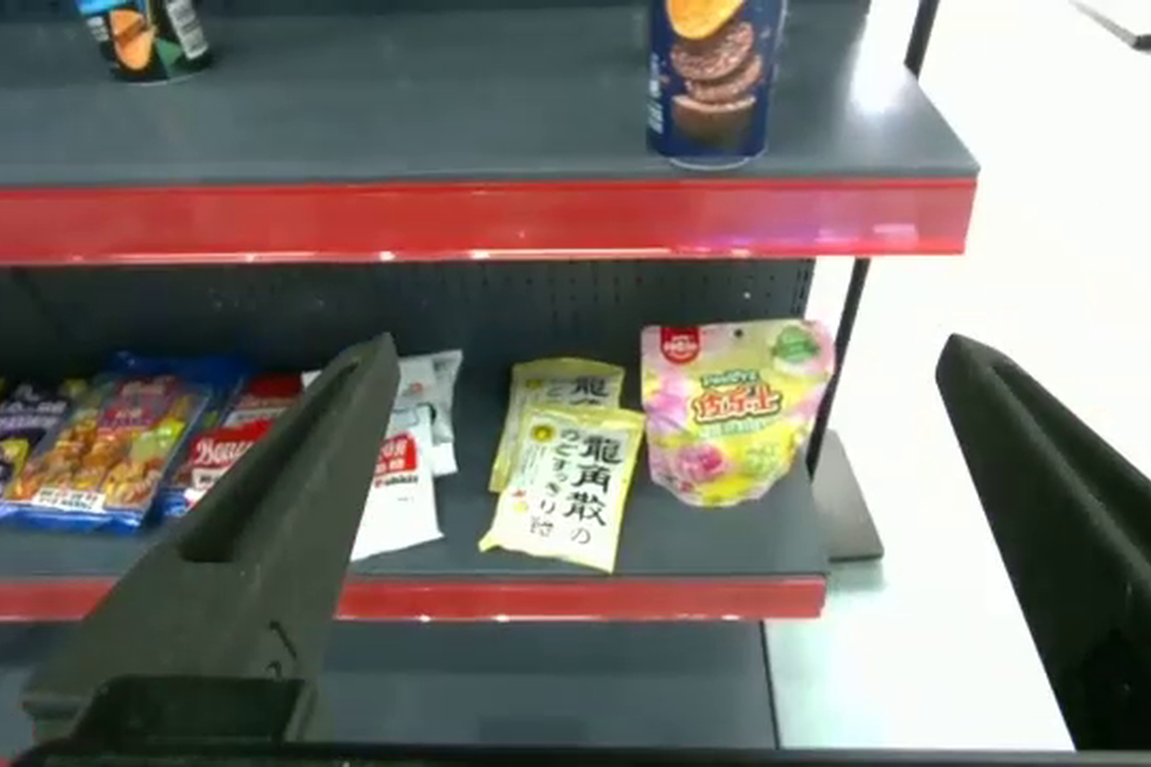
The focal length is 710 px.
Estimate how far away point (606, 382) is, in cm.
83.2
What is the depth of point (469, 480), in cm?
74.6
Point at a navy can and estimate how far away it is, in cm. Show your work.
Pixel: (717, 77)
Opposite edges: (650, 81), (773, 85)
Apparent size = √((773 - 650)² + (85 - 81)²) = 123 px
Real size ≈ 5.9 cm
Depth = focal length · real size / apparent size = 710 · 5.9 / 123 = 34.1 cm
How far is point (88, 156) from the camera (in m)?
0.386
